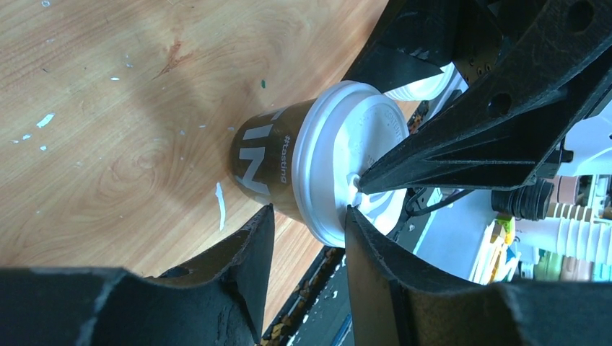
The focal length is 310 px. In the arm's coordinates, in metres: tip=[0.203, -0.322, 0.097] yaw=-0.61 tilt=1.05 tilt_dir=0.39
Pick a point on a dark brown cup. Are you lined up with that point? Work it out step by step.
Dark brown cup: at (270, 161)
Going straight down, the gripper lands at: (308, 212)
Gap right in the image ≈ -0.002 m
Gap up in the image ≈ 0.023 m
Image right, in the arm's axes = (cos(yaw), sin(yaw)) = (cos(-0.61), sin(-0.61)) = (0.820, -0.573)
Image up, in the arm's axes = (-sin(yaw), cos(yaw)) = (0.573, 0.820)
Move = gap right * image right + gap up * image up = -0.002 * (0.820, -0.573) + 0.023 * (0.573, 0.820) = (0.012, 0.020) m
Target = tip + move = (0.203, -0.322) + (0.012, 0.020) = (0.215, -0.302) m
Length of the move = sqrt(0.012^2 + 0.020^2) = 0.023 m
Lined up (within 0.02 m)? 0.023 >= 0.02, so no
